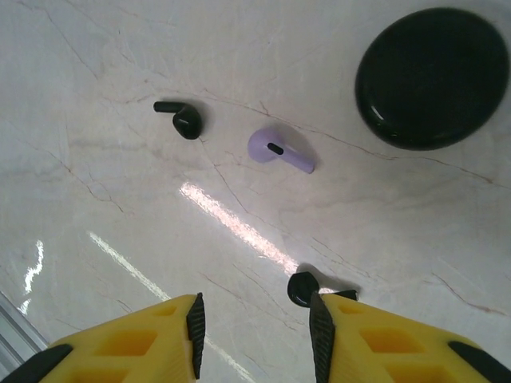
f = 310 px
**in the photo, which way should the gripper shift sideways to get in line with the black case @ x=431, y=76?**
right

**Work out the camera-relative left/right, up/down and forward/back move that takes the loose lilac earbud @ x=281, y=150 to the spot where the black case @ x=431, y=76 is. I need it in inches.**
right: 1.9 inches; up: 0.9 inches; back: 1.2 inches

